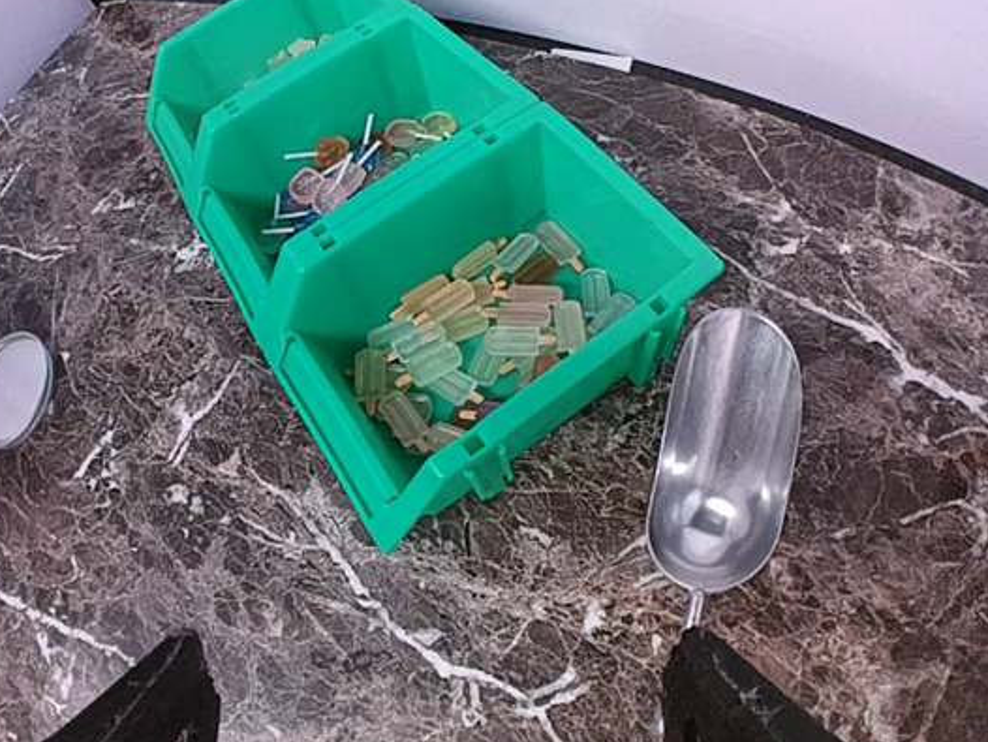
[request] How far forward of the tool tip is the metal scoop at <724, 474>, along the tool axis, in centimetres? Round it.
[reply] about 14 cm
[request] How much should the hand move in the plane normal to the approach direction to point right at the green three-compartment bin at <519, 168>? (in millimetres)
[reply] right 39 mm, up 32 mm
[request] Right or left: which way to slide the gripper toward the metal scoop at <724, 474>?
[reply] right
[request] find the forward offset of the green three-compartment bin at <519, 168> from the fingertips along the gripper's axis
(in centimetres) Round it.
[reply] about 25 cm
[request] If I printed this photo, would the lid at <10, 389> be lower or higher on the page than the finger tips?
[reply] higher
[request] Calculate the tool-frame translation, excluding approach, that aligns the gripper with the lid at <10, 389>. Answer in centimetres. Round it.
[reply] left 30 cm, down 10 cm
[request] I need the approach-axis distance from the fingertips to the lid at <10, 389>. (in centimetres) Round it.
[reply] about 26 cm
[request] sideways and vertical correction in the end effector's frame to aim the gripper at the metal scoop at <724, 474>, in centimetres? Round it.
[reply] right 12 cm, down 7 cm
